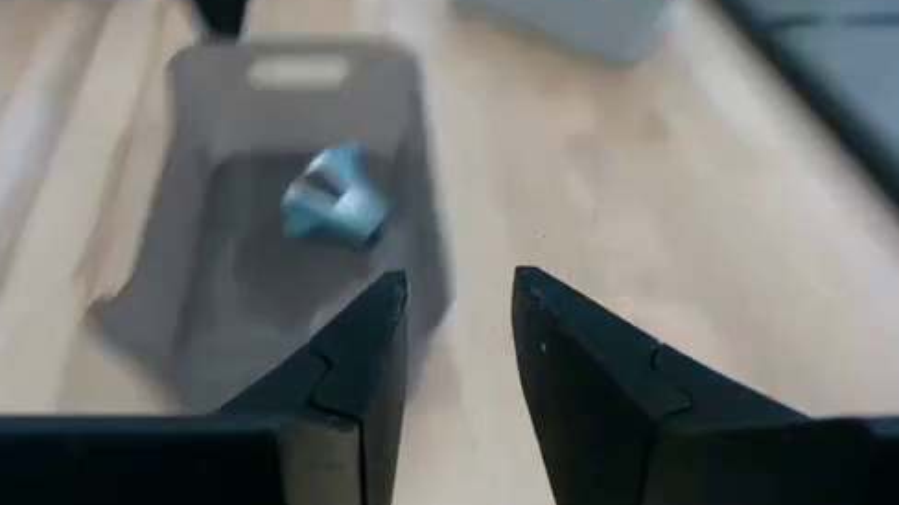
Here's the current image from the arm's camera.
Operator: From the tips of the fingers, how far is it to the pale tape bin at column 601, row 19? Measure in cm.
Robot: 40.0 cm
